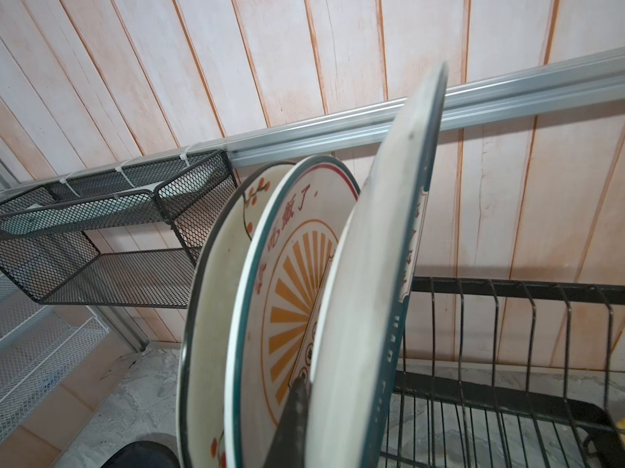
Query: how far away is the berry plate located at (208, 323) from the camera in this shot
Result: 9 centimetres.
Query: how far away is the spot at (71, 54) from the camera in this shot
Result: 34 centimetres.
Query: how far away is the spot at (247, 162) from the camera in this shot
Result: 31 centimetres.
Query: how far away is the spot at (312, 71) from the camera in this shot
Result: 29 centimetres.
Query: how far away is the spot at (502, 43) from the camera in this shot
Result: 24 centimetres.
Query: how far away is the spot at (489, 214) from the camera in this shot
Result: 32 centimetres.
